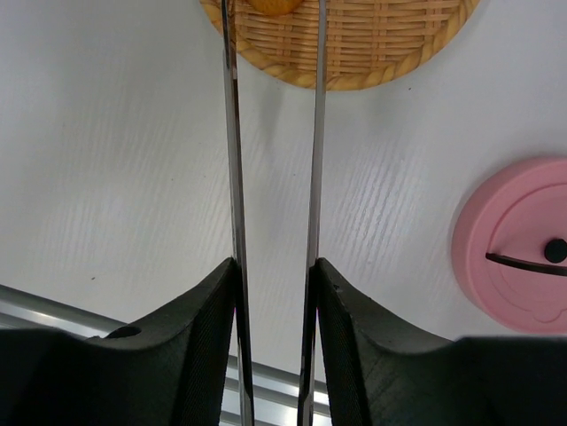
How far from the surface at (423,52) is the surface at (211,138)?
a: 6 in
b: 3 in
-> a: 6 in
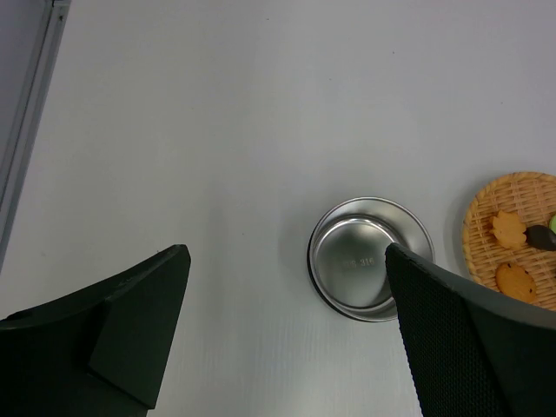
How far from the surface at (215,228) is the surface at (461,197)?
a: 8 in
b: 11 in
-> b: 11 in
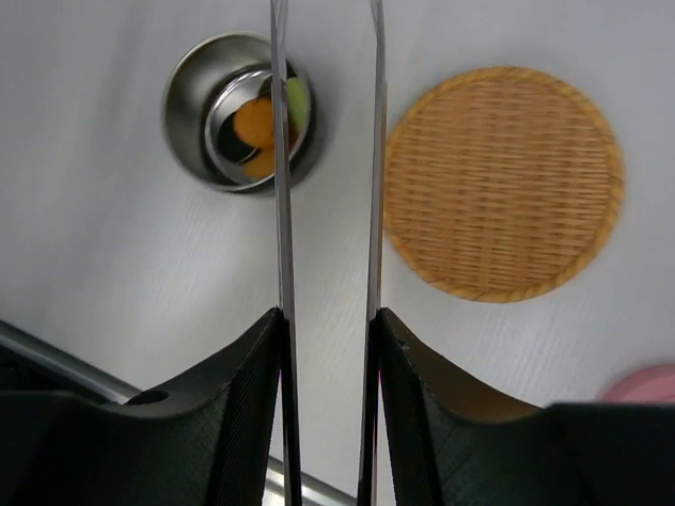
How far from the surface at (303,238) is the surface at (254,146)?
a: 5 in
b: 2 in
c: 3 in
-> c: 3 in
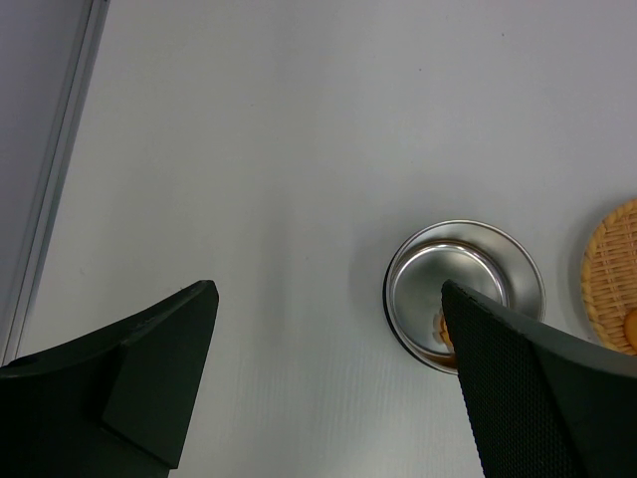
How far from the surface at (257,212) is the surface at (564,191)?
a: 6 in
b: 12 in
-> b: 12 in
